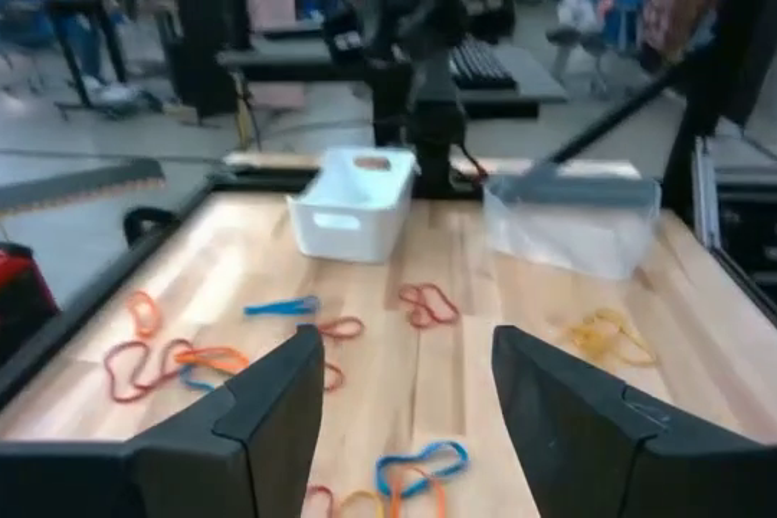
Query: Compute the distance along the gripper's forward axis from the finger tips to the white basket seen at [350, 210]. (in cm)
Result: 44.2 centimeters
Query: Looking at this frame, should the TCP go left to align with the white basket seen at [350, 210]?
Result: Yep
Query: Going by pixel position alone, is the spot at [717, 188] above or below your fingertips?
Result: Above
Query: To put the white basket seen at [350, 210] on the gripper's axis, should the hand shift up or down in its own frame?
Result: Down
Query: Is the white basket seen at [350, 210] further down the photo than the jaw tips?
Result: Nope
